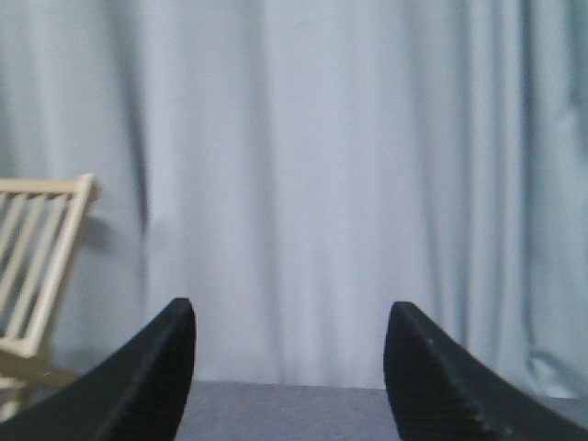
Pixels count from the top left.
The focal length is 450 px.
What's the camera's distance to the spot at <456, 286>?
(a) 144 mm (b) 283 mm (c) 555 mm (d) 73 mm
(c)
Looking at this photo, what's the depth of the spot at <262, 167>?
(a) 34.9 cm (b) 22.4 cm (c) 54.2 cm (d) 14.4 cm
(c)
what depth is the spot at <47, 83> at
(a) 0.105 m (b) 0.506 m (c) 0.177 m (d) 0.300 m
(b)
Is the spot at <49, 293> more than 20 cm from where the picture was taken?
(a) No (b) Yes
(b)
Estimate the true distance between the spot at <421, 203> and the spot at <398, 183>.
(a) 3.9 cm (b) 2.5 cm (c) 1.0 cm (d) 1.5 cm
(a)
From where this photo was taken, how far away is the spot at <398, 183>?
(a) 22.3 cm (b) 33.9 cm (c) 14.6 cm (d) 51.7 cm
(d)
